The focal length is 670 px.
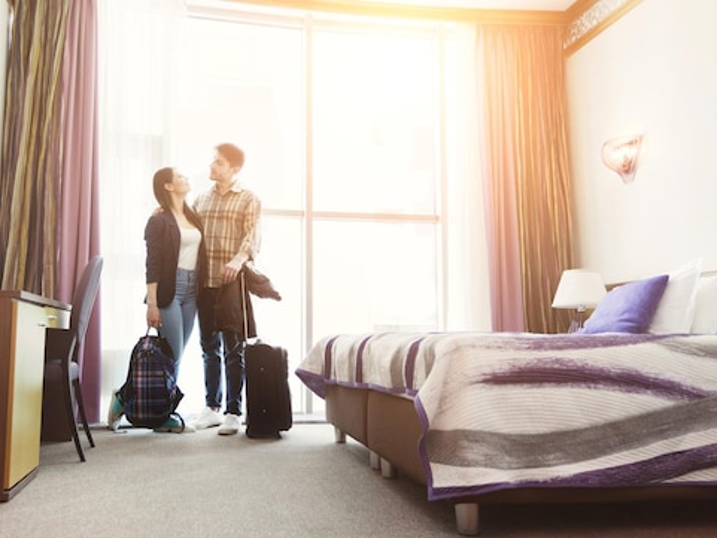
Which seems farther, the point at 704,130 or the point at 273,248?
the point at 273,248

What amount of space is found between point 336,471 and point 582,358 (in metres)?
1.10

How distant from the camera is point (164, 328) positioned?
3.56m

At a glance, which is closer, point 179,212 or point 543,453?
point 543,453

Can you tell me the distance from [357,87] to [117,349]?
256 centimetres

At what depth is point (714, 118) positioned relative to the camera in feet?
11.8

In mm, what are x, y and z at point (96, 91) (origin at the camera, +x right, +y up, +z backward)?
(-1668, 1128, -4178)

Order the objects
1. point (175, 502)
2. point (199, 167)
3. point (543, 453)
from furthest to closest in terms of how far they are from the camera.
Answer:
1. point (199, 167)
2. point (175, 502)
3. point (543, 453)

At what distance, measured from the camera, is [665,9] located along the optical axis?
3.99 meters

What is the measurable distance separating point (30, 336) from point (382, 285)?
3.03 meters

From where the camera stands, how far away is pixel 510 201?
4.84m

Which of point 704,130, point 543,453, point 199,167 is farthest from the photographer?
point 199,167

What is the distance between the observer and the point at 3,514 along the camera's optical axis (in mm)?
1819

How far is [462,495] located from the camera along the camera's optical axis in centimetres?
160

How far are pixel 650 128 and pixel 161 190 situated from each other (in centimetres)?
291

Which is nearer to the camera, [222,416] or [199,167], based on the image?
[222,416]

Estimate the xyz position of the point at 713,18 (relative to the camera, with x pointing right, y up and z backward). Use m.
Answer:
(1.86, 1.32, -3.61)

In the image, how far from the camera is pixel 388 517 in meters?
1.83

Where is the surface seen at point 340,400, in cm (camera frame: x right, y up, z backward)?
(-8, -58, -296)

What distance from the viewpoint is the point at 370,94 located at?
16.6 ft

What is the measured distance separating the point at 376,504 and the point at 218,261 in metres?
2.06

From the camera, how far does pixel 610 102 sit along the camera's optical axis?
179 inches

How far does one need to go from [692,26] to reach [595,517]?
3019 millimetres
